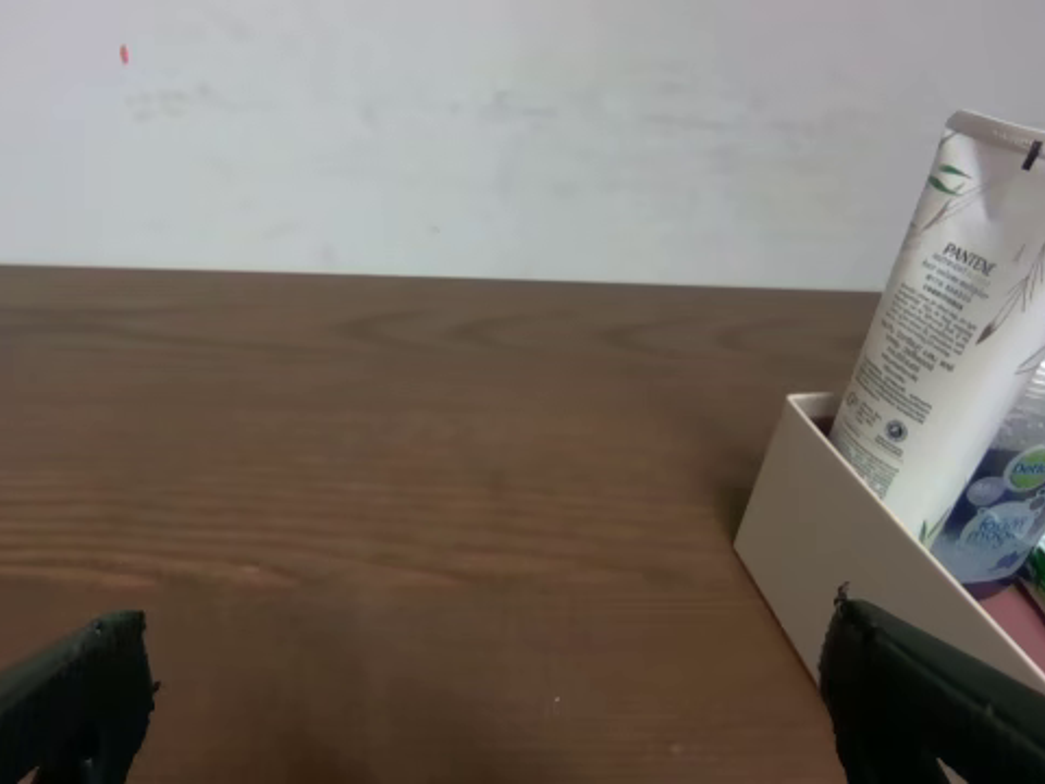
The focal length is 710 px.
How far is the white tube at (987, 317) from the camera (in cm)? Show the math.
Physical size ≈ 5.5 cm
Opposite edges: (898, 260), (1043, 353)
Apparent size = √((1043 - 898)² + (353 - 260)²) = 172 px
Distance = focal length · physical size / apparent size = 710 · 5.5 / 172 = 22.7 cm
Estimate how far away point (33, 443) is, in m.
0.39
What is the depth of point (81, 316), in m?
0.51
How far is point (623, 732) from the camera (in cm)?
26.7
